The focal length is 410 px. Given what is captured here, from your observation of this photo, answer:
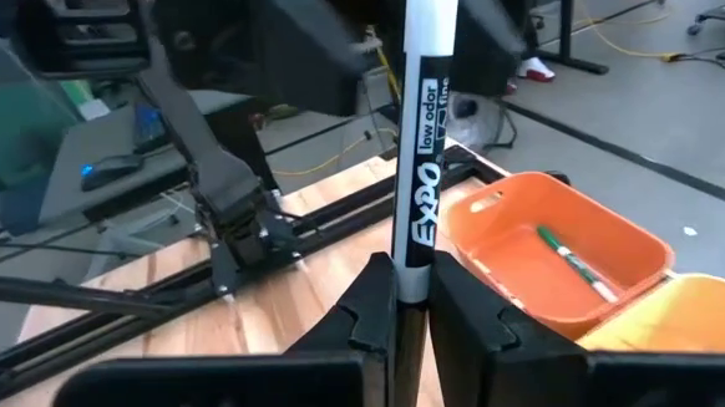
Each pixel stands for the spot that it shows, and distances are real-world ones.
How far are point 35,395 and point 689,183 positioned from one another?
225.4 cm

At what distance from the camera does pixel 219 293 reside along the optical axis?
1.787ft

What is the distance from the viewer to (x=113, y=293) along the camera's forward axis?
51.6 centimetres

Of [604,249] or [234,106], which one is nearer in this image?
[604,249]

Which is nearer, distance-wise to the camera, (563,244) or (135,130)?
(563,244)

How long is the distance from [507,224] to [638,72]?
115.25 inches

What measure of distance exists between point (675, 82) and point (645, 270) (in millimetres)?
2827

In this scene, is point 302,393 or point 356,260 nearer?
point 302,393

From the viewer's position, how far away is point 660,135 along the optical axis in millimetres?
2077

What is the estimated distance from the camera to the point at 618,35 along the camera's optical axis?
327.4 centimetres

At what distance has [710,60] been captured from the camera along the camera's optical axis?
2602 millimetres

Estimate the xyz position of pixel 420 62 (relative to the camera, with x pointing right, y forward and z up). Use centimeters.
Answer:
(1.1, 7.7, 2.7)

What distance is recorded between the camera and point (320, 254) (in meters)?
0.59

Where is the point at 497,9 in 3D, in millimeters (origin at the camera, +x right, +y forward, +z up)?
(31, 92, 45)

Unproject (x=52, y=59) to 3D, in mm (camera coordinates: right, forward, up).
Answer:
(-99, 130, 46)

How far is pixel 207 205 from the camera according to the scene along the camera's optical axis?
0.49m

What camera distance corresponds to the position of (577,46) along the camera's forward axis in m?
3.34

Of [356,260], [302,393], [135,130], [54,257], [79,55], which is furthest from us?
[54,257]

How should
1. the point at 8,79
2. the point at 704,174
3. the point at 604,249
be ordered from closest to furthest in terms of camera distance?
the point at 604,249 → the point at 704,174 → the point at 8,79

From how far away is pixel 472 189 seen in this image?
0.62 meters

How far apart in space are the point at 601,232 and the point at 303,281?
0.37 metres

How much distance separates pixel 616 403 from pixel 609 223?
444mm

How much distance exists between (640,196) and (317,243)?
68.75 inches
